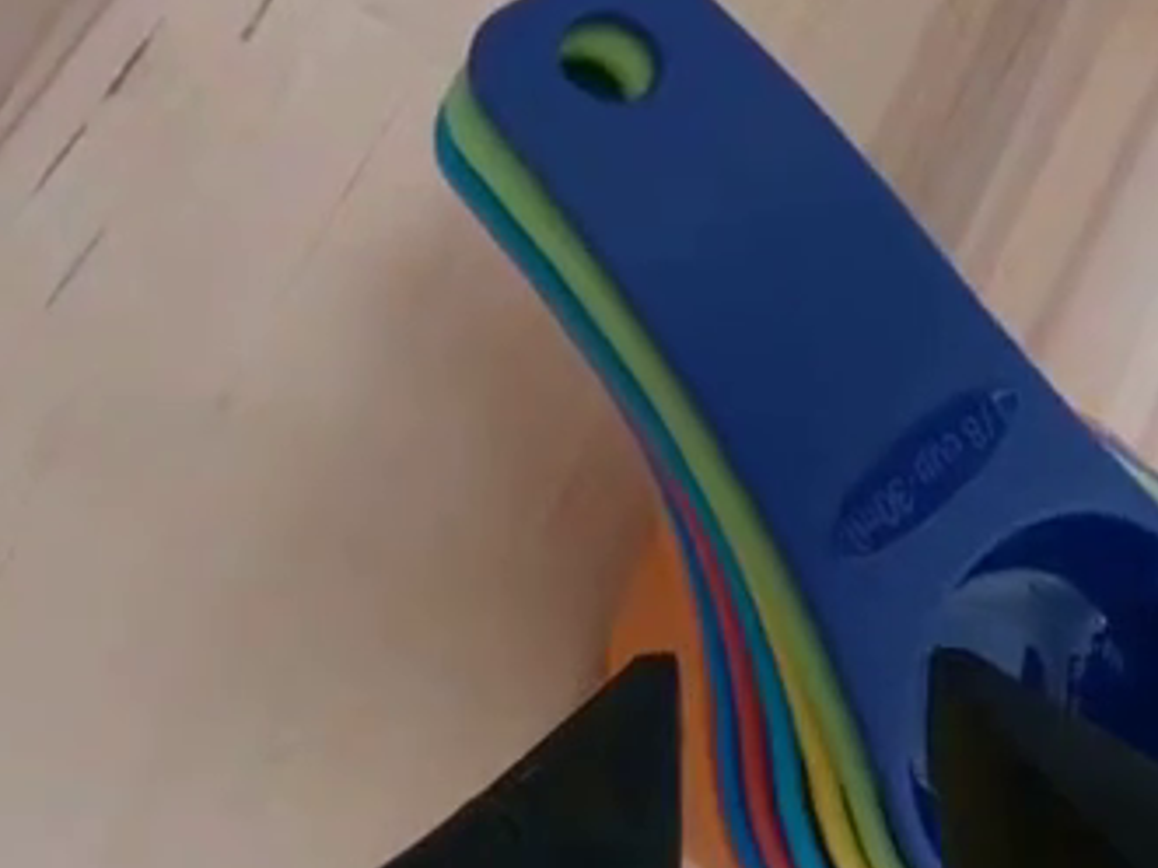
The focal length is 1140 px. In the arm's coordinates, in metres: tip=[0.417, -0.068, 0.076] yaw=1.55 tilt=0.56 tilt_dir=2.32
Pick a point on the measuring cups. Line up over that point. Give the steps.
Measuring cups: at (820, 463)
Where the gripper would land: (730, 667)
Offset right in the image ≈ 0.007 m
Offset up in the image ≈ 0.022 m
Image right, in the arm's axes = (cos(yaw), sin(yaw)) = (cos(1.55), sin(1.55)) = (0.021, 1.000)
Image up, in the arm's axes = (-sin(yaw), cos(yaw)) = (-1.000, 0.021)
Move = offset right × image right + offset up × image up = 0.007 × (0.021, 1.000) + 0.022 × (-1.000, 0.021) = (-0.022, 0.007) m
Target = tip + move = (0.417, -0.068) + (-0.022, 0.007) = (0.395, -0.061) m
Distance to move = √((-0.022)² + 0.007²) = 0.023 m
Lined up before the move (within 0.02 m)? 0.023 ≥ 0.02, so no
